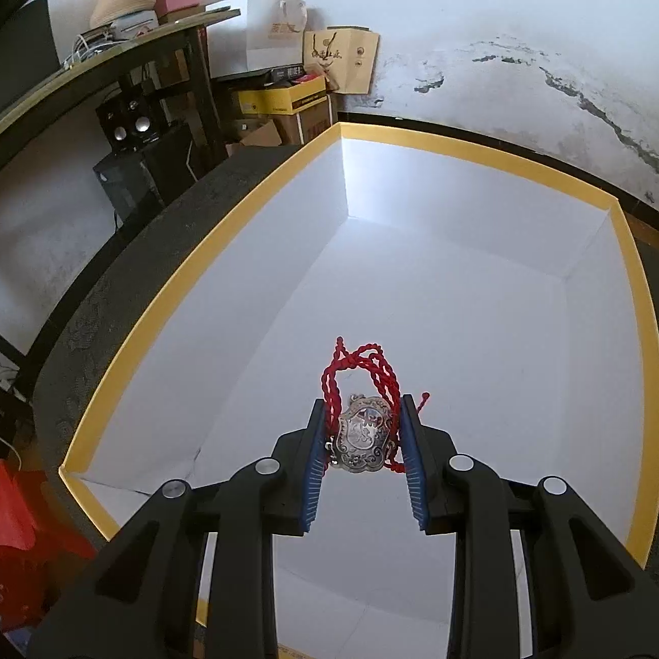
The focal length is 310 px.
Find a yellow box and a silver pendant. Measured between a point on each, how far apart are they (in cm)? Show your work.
Yellow box: pixel (286, 99), depth ≈ 88.8 cm
Silver pendant: pixel (362, 444), depth ≈ 11.0 cm
Offset in the image plane ≈ 91.7 cm
Depth offset = 88.8 - 11.0 = 77.8 cm
Distance = √(offset in the image plane² + depth offset²) = √(91.7² + 77.8²) = 120.3 cm
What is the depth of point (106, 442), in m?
0.105
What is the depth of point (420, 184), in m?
0.245
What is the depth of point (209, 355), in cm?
17.6
